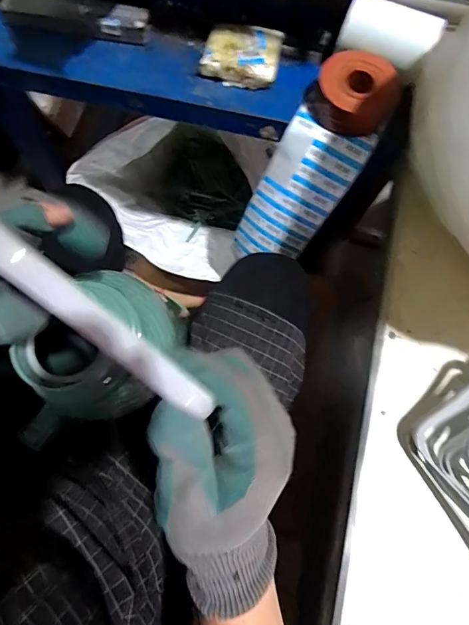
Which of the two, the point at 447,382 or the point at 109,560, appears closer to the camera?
the point at 109,560

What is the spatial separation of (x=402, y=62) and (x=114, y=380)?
0.52 m

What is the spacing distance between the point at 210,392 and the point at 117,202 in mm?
792

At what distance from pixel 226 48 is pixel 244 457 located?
0.53m

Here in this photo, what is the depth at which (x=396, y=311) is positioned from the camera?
1.798ft

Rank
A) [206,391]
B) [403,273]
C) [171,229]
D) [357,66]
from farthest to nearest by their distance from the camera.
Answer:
1. [171,229]
2. [403,273]
3. [357,66]
4. [206,391]

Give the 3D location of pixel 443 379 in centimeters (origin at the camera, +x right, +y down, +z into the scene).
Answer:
(25.8, 8.1, 52.7)

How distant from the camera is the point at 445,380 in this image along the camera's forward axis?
1.727 ft

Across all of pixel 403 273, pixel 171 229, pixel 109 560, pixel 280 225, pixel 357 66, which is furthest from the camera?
pixel 171 229

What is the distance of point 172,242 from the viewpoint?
883 millimetres

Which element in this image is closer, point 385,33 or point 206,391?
point 206,391

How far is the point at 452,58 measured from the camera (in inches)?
16.10

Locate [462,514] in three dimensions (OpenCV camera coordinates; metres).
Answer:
(0.257, 0.226, 0.497)

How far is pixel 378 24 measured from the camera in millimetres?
494

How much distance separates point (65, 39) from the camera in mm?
525

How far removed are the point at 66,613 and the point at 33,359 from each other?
0.17 m

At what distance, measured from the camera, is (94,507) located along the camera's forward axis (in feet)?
1.27

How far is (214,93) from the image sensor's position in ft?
1.75

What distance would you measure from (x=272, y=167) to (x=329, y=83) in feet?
0.42

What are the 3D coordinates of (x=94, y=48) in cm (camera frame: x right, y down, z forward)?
(-19.4, -36.6, 52.5)

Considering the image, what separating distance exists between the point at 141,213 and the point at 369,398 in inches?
25.89

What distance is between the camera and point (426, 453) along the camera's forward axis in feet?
1.59
